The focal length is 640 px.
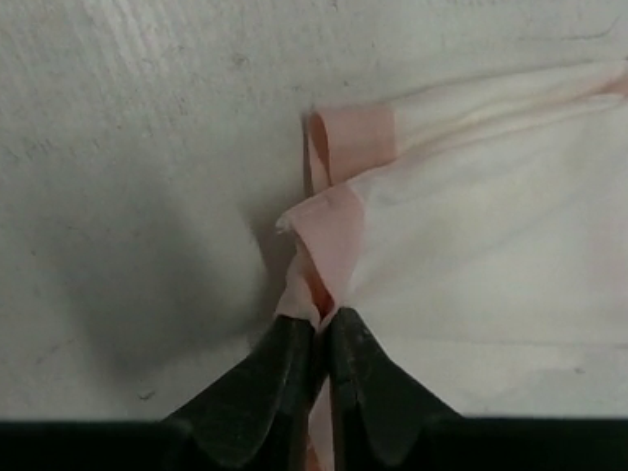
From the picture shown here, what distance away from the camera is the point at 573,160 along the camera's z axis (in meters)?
0.171

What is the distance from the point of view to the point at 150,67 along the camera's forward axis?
128mm

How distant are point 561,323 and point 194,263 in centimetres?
10.9

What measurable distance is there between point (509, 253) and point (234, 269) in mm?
73

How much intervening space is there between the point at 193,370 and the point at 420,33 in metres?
0.095

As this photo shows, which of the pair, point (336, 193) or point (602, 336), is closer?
point (336, 193)

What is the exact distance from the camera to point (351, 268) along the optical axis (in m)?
0.149

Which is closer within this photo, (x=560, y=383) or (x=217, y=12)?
(x=217, y=12)

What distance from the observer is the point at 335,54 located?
14.3cm

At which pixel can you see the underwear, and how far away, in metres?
[570, 230], 0.176 metres

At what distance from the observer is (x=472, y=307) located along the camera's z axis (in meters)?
0.169

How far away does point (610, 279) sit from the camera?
18.7cm

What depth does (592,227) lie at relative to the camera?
0.179 meters

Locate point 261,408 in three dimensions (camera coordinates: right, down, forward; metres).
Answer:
(-0.007, 0.023, 0.085)

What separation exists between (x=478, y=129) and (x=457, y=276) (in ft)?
0.122

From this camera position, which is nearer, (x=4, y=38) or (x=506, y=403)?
(x=4, y=38)

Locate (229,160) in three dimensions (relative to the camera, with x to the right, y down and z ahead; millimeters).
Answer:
(-18, -16, 140)

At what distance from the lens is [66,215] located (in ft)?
0.425
